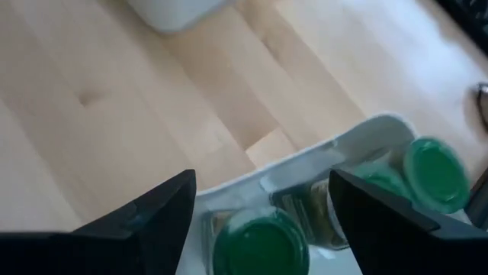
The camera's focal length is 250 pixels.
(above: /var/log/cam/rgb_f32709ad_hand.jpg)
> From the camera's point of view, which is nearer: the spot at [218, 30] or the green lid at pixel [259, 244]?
The green lid at pixel [259, 244].
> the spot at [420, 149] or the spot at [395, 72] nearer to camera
The spot at [420, 149].
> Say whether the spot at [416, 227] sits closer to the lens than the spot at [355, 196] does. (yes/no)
Yes.
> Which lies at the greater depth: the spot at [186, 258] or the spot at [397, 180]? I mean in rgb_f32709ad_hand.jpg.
The spot at [186, 258].
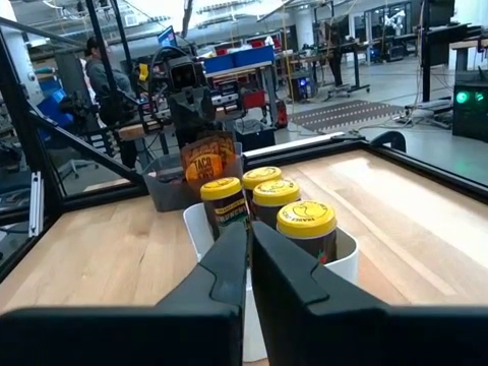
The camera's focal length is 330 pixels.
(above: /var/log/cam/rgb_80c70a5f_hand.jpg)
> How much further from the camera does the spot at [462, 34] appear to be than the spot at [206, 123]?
336.2 centimetres.
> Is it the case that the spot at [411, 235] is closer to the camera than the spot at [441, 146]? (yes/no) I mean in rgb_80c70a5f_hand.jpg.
Yes.
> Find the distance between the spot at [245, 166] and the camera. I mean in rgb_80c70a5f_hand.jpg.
78.1 centimetres.
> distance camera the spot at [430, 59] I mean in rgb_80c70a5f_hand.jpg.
418.9 centimetres.
